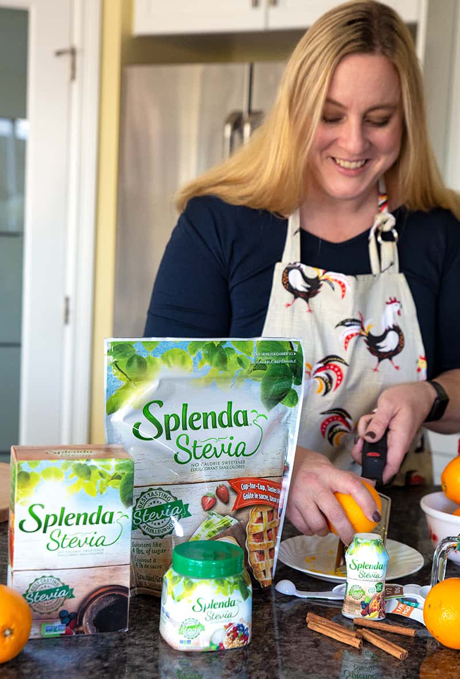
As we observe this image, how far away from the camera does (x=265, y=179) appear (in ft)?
4.62

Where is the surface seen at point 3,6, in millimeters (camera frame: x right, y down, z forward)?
(-779, -1146, 2729)

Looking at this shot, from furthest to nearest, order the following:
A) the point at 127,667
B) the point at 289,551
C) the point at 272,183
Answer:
the point at 272,183 > the point at 289,551 > the point at 127,667

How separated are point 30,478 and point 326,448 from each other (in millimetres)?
791

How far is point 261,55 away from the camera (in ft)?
9.47

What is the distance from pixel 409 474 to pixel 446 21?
1.61 metres

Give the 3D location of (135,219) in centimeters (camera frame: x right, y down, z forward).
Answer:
(-32, -41, 269)

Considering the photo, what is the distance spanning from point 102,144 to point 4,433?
1090mm

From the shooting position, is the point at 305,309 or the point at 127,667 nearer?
the point at 127,667

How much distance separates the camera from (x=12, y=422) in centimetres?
285

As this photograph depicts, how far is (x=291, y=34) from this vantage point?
2.60 meters

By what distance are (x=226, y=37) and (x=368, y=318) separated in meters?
1.62

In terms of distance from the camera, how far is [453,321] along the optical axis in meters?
1.50

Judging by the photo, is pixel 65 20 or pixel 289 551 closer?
pixel 289 551

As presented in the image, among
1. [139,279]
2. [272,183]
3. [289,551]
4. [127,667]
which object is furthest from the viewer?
[139,279]

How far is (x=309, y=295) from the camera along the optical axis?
4.63 feet

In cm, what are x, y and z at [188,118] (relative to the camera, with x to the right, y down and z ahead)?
(-14, -73, 262)

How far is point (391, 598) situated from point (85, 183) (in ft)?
7.35

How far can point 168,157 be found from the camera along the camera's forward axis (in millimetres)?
2660

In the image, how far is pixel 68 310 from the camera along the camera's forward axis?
2834 millimetres

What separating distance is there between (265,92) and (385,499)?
1.83 m

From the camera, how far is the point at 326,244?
4.76 feet

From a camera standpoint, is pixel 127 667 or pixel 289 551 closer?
pixel 127 667
